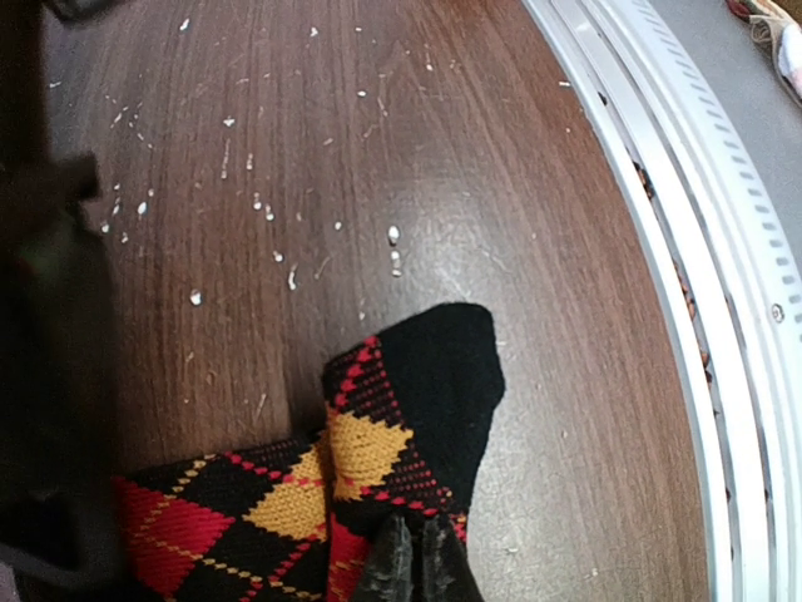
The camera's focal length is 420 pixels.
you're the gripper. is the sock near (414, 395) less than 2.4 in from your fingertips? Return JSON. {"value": true}
